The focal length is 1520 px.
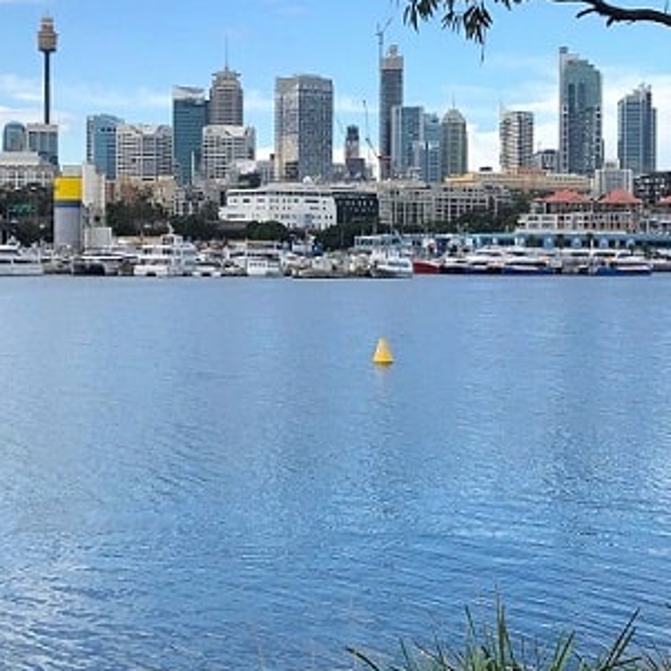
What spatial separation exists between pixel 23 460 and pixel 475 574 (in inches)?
582

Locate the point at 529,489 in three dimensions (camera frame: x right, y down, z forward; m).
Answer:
(3.50, 2.76, 27.47)

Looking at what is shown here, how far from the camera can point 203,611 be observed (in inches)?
713

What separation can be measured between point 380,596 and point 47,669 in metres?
4.82

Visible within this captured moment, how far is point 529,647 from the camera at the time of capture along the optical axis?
15.5 metres

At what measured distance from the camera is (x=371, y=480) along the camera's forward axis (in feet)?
95.0

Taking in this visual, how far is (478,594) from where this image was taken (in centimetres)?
1885

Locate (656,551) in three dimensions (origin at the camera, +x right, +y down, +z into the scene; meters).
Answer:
(4.55, 3.06, 21.61)

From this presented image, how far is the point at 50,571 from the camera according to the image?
2083cm

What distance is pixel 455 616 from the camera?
17.6m

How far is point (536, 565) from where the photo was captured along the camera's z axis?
2072cm

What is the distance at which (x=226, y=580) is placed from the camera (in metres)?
19.9

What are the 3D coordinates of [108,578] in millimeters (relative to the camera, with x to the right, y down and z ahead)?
(-2987, 3190, 20229)

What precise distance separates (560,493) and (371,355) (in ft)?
120

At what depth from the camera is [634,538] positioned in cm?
2265
